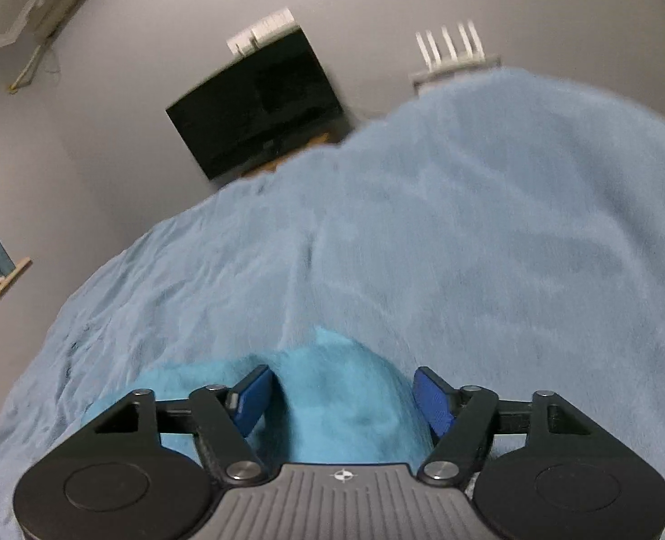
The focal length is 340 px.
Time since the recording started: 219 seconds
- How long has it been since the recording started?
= 219 seconds
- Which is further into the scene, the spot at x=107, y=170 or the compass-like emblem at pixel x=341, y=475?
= spot at x=107, y=170
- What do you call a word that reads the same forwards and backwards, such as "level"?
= A word that reads the same in both directions is called a palindrome.
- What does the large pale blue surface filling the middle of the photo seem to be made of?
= It seems to be made of soft, wrinkled fabric.
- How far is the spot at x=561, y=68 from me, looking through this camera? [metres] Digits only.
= 1.25
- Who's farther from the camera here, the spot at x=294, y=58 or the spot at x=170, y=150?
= spot at x=170, y=150
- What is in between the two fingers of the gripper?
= Something soft-looking and teal
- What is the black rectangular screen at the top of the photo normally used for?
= It is normally used for watching shows, films and other video.
